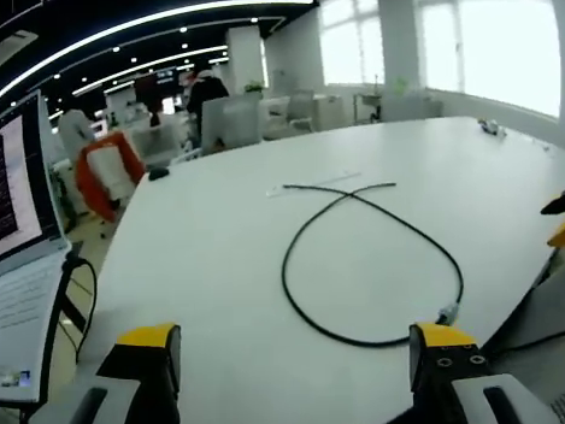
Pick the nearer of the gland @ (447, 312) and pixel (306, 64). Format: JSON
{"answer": "gland @ (447, 312)"}
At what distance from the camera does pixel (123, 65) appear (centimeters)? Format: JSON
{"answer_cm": 450}
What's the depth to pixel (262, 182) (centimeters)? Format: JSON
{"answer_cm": 78}
